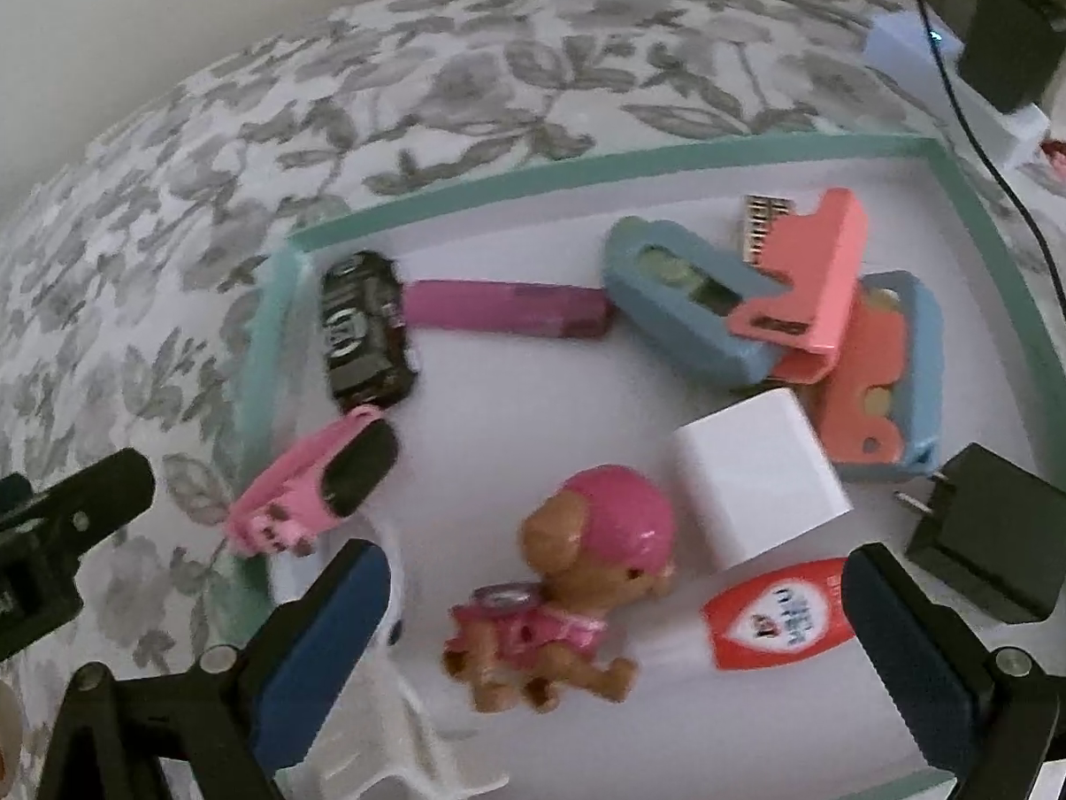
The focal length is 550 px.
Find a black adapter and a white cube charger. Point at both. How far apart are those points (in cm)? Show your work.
Black adapter: at (996, 529), depth ≈ 12.9 cm
White cube charger: at (755, 470), depth ≈ 14.5 cm
Offset across the image ≈ 7.8 cm
Depth offset = 14.5 - 12.9 = 1.6 cm
Straight-line distance = sqrt(offset across the image^2 + depth offset^2) = sqrt(7.8^2 + 1.6^2) = 8.0 cm
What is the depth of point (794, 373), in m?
0.16
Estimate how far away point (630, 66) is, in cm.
26.7
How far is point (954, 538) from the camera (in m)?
0.13
